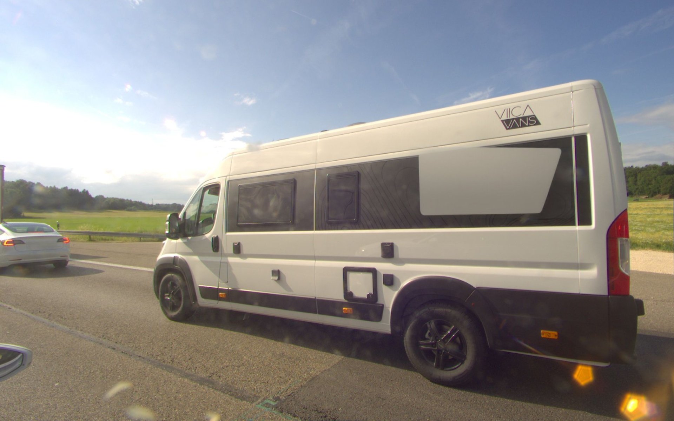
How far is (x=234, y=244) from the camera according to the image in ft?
14.6

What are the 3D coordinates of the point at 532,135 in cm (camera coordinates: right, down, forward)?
(157, -64, 278)

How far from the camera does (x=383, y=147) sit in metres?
3.44

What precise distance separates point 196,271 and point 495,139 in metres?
4.11

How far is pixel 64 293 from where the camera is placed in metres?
7.12

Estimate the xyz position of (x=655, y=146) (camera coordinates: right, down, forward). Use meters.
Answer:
(2.17, -0.46, 2.35)

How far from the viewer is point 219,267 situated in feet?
15.1

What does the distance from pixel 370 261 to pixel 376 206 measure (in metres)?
0.53

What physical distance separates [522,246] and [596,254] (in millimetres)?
469

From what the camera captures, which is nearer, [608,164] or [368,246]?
[608,164]

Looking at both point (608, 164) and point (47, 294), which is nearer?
point (608, 164)

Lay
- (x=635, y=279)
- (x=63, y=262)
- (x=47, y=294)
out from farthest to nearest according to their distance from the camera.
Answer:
(x=63, y=262)
(x=47, y=294)
(x=635, y=279)

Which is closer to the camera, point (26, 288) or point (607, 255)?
point (607, 255)

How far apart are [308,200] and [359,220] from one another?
0.74 m

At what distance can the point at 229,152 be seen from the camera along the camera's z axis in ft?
15.4

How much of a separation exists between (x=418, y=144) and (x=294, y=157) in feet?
4.92

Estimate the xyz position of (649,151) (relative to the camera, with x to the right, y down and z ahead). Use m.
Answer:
(2.09, -0.42, 2.30)

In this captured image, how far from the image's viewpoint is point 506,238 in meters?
2.81

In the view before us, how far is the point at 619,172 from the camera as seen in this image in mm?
2476

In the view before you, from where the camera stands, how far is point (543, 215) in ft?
8.82

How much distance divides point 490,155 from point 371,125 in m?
1.22

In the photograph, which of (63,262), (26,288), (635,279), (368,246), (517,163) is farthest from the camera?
(63,262)

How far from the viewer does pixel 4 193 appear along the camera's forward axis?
16359 millimetres
